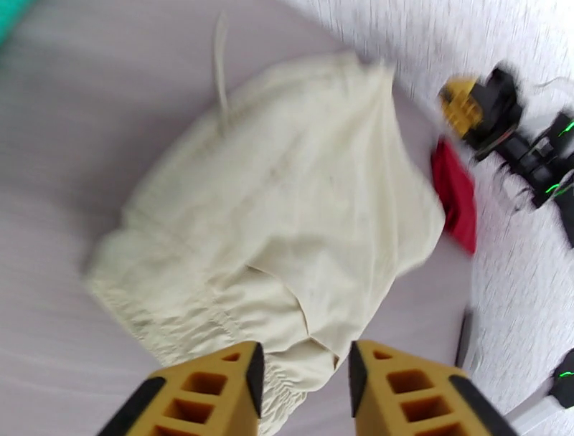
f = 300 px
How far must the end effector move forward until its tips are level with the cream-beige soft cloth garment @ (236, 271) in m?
0.135 meters
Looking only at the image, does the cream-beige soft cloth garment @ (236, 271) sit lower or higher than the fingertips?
Higher
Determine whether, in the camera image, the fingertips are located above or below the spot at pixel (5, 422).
Above
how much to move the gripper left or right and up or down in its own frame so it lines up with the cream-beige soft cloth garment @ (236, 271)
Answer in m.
Left by 0.051 meters, then down by 0.069 meters
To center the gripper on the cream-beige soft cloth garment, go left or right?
Left
